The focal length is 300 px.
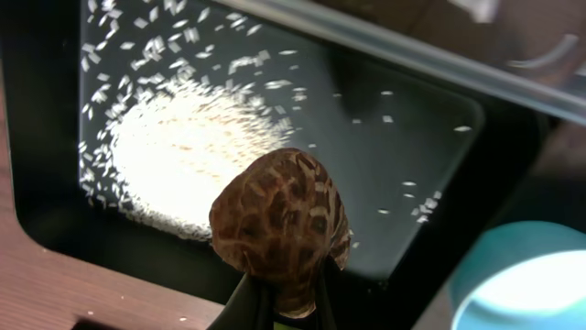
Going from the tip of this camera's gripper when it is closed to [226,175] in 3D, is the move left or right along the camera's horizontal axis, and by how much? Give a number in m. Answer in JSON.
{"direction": "left", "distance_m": 0.047}

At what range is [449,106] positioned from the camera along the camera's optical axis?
17.6 cm

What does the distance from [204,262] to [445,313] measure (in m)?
0.197

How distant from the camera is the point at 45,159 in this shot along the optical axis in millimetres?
193

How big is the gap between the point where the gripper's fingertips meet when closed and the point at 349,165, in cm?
11.4

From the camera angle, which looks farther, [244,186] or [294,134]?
[294,134]

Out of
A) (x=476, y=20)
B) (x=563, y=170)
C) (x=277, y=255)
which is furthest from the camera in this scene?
(x=563, y=170)

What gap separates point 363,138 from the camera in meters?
0.190

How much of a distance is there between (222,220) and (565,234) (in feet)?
0.635

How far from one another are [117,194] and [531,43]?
0.286 meters

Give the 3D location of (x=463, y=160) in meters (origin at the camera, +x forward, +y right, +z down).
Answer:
(0.187, 0.107, -0.003)

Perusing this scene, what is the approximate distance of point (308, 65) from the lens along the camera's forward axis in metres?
0.175

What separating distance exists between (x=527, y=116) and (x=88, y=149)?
0.897 feet

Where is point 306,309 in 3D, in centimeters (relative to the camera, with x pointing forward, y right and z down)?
(8.3, 0.3, 4.0)

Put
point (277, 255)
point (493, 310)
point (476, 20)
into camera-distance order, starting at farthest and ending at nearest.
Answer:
point (493, 310) → point (476, 20) → point (277, 255)

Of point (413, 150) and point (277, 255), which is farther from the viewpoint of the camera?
point (413, 150)

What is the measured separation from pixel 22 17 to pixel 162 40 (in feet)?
0.214

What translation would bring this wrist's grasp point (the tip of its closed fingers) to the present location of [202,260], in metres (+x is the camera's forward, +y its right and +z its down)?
(0.134, -0.070, 0.040)

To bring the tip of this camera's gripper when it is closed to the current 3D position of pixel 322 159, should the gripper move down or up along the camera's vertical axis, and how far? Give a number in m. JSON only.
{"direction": "up", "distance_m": 0.038}

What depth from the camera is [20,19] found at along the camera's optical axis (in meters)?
0.150

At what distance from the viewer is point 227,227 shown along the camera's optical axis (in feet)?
0.264

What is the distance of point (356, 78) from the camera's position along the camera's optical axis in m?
0.175

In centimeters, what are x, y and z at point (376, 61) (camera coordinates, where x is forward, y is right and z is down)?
(17.0, 4.7, -5.9)

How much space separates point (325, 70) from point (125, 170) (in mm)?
159

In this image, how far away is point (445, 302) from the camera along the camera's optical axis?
23.5cm

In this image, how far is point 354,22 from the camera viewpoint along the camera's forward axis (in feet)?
0.537

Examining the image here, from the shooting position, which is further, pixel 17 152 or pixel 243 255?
pixel 17 152
